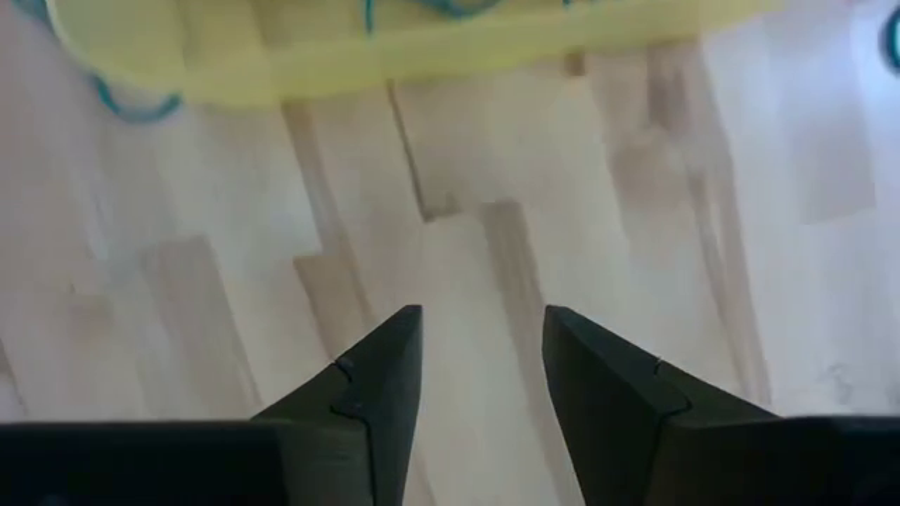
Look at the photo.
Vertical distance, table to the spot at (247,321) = 0 mm.
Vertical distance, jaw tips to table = 92 mm.
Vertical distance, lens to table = 197 mm.
